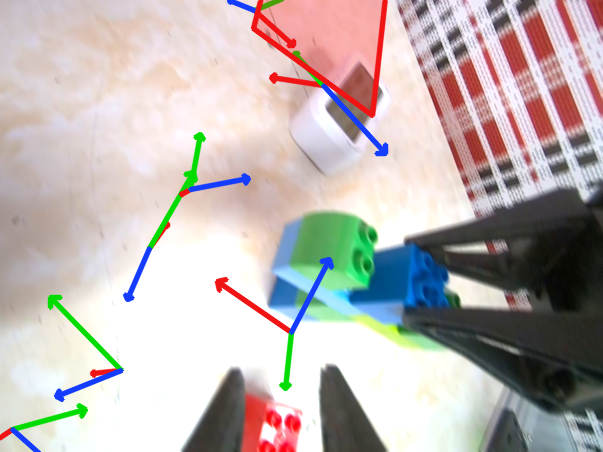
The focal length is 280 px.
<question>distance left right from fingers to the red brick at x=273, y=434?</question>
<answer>5 millimeters to the left</answer>
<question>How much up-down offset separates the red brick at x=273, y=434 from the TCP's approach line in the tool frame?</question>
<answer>110 millimeters down</answer>
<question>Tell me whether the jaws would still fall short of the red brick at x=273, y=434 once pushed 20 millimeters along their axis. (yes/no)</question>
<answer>yes</answer>
